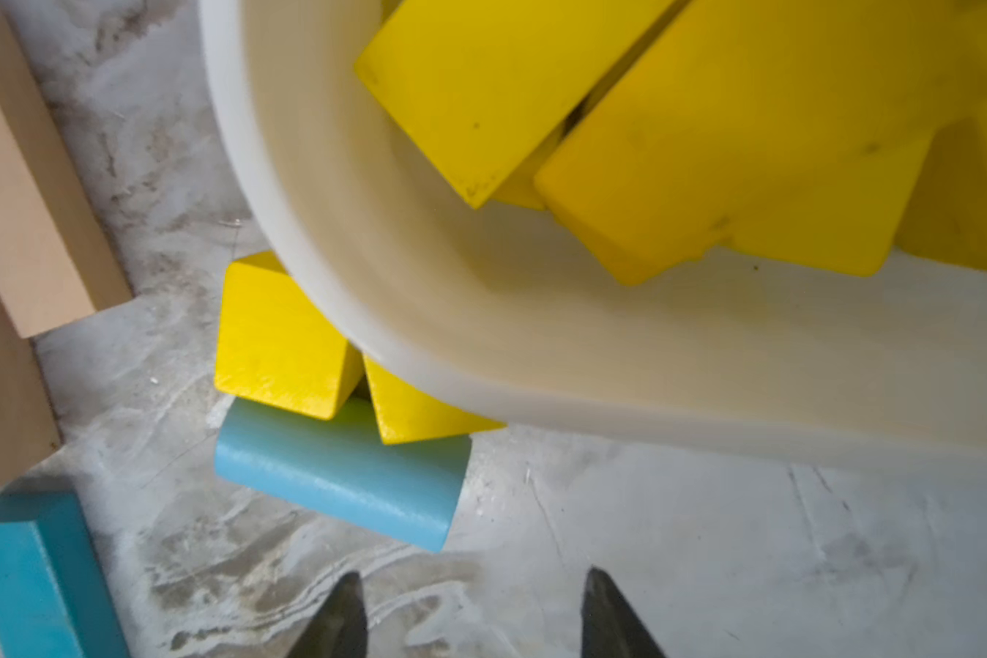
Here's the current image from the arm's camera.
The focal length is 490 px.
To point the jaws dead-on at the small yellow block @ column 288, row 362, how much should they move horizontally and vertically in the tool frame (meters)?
left: 0.044 meters, up: 0.029 meters
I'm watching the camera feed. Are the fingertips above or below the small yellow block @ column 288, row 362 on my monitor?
below
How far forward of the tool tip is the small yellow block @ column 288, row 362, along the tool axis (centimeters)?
3.4 centimeters
